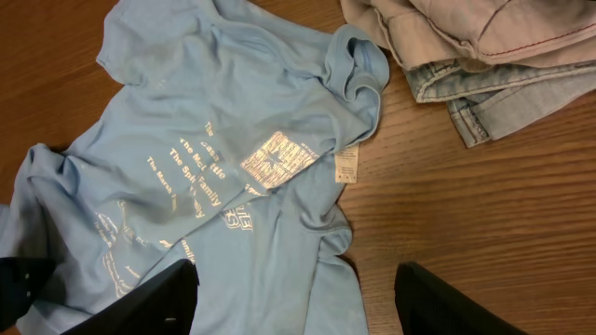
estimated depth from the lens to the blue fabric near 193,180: 34.5 centimeters
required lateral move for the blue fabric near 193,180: Left
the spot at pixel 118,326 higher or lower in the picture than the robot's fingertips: Lower
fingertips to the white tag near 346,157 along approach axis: 20.1 centimeters
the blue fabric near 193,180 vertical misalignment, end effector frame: Down by 8.6 centimeters
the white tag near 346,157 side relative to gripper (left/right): Right
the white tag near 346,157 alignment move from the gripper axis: Right by 4.9 centimeters, down by 4.4 centimeters
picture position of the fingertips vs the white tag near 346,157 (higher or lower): Lower
